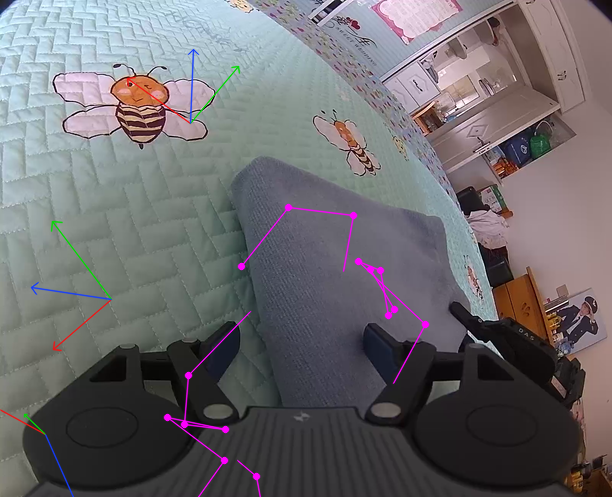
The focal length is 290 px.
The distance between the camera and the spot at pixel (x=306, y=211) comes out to 181 mm.
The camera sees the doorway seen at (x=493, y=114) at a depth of 2268 mm.
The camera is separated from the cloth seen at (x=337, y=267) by 172 mm.
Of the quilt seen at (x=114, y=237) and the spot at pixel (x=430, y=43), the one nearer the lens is the quilt seen at (x=114, y=237).
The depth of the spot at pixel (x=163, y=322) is 124 mm.
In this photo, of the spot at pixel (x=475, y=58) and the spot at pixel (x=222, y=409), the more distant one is the spot at pixel (x=475, y=58).
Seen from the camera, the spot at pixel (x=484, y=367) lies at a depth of 77 mm.
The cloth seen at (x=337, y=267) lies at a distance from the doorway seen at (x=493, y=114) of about 3341 mm.
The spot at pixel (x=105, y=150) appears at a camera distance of 133 mm.
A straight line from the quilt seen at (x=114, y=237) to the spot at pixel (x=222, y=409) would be 108 mm long.
